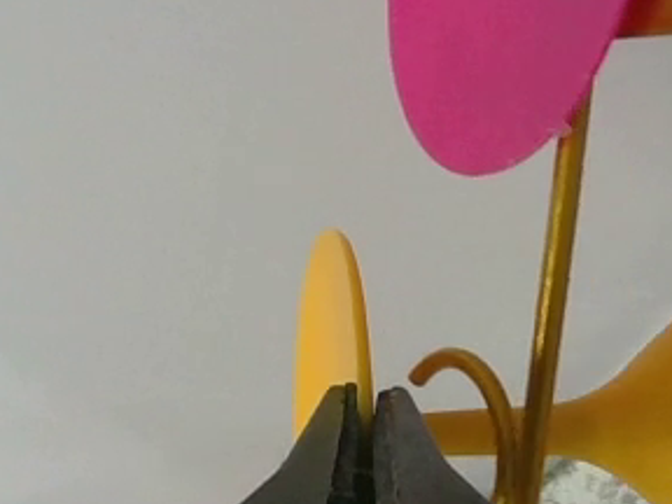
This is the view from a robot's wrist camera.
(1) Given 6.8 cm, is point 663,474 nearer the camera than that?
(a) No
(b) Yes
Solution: a
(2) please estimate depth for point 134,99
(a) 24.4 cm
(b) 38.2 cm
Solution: b
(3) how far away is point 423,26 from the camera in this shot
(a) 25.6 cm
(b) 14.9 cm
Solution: b
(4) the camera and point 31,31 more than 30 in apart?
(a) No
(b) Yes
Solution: a
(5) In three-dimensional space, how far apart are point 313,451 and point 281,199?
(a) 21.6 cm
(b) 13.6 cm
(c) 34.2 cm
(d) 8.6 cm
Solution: c
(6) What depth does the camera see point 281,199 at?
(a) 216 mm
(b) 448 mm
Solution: b
